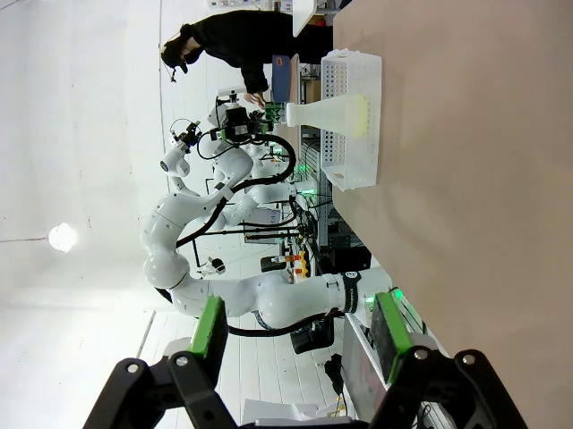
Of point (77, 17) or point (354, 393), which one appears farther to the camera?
point (77, 17)

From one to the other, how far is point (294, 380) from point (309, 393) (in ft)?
0.687

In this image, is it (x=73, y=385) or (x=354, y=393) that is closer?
(x=354, y=393)

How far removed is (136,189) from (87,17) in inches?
103.43

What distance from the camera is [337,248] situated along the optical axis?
2169mm

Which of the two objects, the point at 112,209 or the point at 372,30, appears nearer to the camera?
the point at 372,30

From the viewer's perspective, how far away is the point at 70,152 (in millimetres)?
3719

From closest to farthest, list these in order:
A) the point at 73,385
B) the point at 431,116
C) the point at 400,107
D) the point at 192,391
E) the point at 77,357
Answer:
the point at 192,391 < the point at 431,116 < the point at 400,107 < the point at 73,385 < the point at 77,357

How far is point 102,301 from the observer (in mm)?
3622

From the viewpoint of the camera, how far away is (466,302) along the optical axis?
368 millimetres

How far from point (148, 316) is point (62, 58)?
145.13 inches

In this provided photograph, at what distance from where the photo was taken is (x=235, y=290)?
0.883 meters

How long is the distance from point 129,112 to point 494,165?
440.8 cm

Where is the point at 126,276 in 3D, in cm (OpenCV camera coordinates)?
(-231.1, 81.3, 416.4)

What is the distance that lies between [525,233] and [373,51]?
494 millimetres

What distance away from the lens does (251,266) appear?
4.382m

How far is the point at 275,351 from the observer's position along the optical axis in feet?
10.244

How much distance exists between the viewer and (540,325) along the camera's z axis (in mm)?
238

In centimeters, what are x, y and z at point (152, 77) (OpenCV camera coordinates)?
(-178.8, -187.1, 370.1)

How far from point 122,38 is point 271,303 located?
4270 millimetres

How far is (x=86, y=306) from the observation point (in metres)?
3.498

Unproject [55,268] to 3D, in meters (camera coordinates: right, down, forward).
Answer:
(-3.662, 0.767, 4.093)

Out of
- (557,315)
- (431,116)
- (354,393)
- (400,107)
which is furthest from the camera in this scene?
(354,393)
